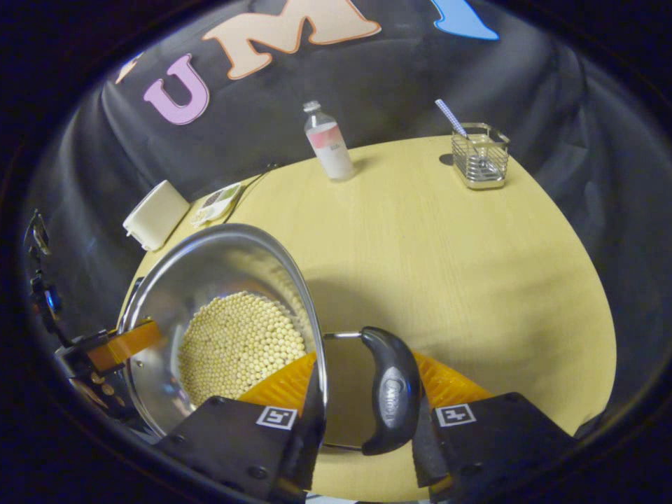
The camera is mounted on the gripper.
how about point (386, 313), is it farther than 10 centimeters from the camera yes
